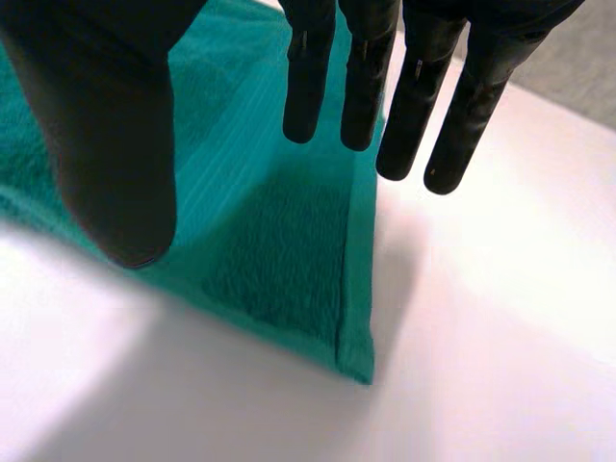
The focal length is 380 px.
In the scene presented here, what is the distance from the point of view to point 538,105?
1.745 feet

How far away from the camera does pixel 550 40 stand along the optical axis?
553 mm

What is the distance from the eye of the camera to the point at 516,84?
596 millimetres

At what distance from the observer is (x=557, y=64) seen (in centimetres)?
56.4

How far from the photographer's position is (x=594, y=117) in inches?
22.90
